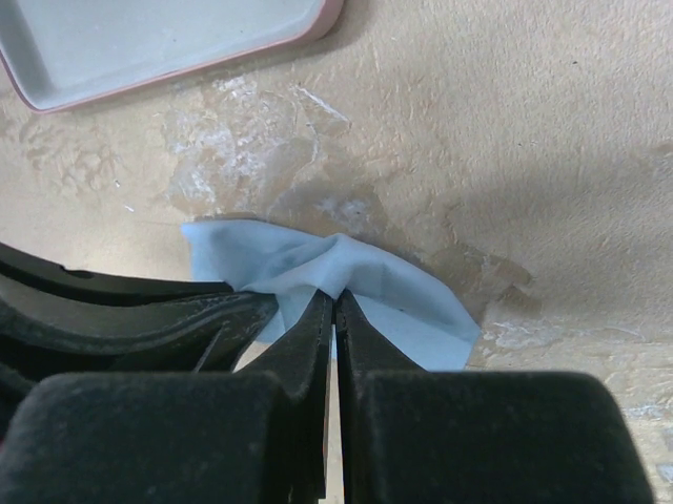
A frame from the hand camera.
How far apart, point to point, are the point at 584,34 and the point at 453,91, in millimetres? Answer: Around 35 millimetres.
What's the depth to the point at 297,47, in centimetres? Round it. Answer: Around 14 centimetres.
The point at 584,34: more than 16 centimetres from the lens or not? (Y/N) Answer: N.
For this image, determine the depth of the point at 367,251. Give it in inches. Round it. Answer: Around 6 inches.
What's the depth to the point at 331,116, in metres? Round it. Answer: Around 0.14 metres.
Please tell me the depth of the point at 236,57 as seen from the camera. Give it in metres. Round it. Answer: Around 0.13 metres.
